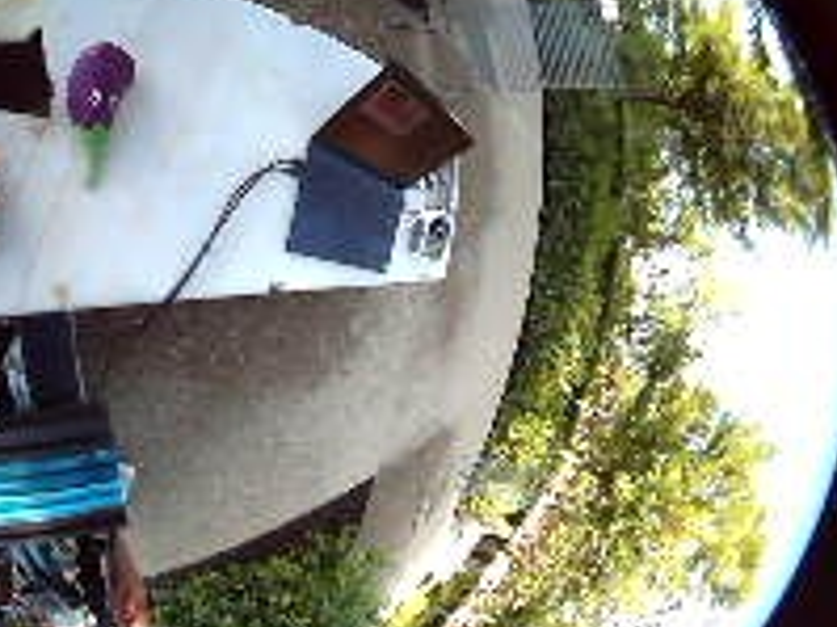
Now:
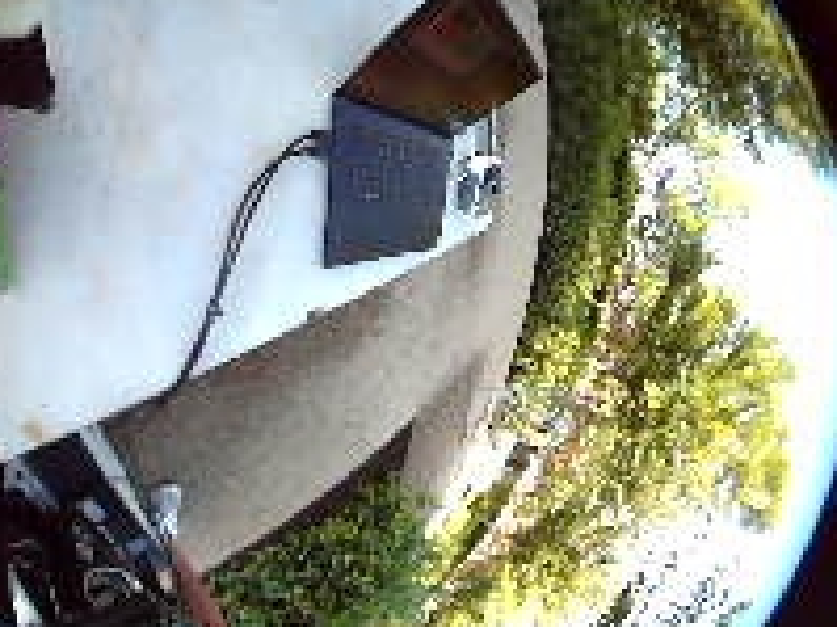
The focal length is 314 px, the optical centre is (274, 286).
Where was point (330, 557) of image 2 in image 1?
[268, 594]
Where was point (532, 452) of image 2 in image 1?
[498, 545]
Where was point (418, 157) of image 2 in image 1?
[371, 195]
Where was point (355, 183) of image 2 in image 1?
[317, 199]
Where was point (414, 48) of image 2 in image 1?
[364, 113]
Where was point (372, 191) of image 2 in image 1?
[329, 208]
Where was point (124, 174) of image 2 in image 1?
[175, 151]
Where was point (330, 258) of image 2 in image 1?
[292, 245]
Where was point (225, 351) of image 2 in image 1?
[206, 288]
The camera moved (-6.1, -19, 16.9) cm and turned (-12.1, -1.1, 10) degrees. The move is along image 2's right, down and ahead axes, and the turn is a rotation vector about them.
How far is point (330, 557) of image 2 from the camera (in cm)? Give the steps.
In image 1: (268, 594)
Lens distortion: too large to triangulate
Estimated depth: about 142.5 cm
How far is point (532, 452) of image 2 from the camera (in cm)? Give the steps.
In image 1: (498, 545)
Lens distortion: too large to triangulate
Estimated depth: about 437.7 cm
